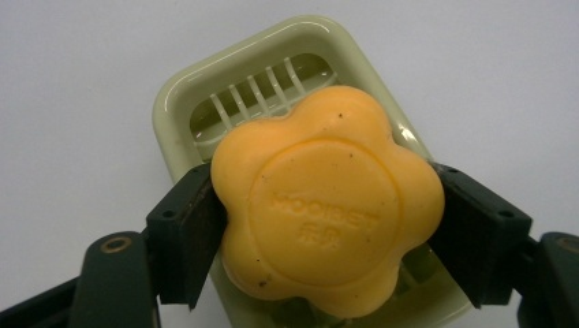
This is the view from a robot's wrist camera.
(1) For my lab report, what is the width of the yellow flower-shaped soap? [centimeters] Digits only.
Solution: 5.2
(2) how far away is the pale green slatted soap dish @ <247, 84> from the yellow flower-shaped soap @ <331, 194>
[centimeters] Digits only.
Solution: 7.9
